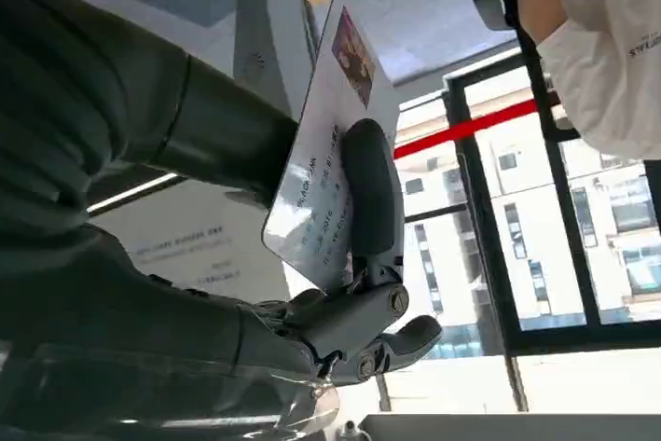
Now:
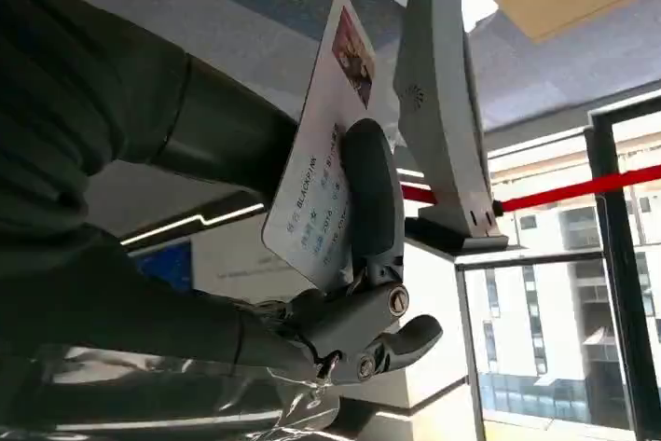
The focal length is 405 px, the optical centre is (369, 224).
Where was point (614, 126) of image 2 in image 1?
[466, 89]
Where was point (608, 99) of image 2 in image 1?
[459, 64]
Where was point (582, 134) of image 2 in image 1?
[440, 98]
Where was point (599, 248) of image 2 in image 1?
[466, 200]
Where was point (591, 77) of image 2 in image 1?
[440, 45]
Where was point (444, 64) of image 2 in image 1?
[282, 32]
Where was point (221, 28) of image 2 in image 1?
out of view
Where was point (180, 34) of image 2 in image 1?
out of view
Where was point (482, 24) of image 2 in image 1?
out of view
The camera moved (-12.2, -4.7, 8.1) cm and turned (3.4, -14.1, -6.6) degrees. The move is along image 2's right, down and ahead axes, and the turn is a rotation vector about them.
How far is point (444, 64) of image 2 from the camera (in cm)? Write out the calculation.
In image 1: (282, 32)
Lens distortion: small
Corrected for the turn = (282, 32) rotated by (-3.4, 14.1, 6.6) degrees = (404, 61)
Shift in x = 404 - 444 = -40 px
Pixels from centre = 404 - 369 = 35 px
Depth = (focal length * move right - pixels from centre * move ahead) / shift = (405 * (-12.2) - 35 * 8.1) / (-40) = (-4941 - 283.5) / (-40) = -5224.5 / (-40) = 130.6 cm
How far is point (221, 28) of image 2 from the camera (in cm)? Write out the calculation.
In image 1: out of view, so can't triangulate
Depth by eye: about 162.7 cm
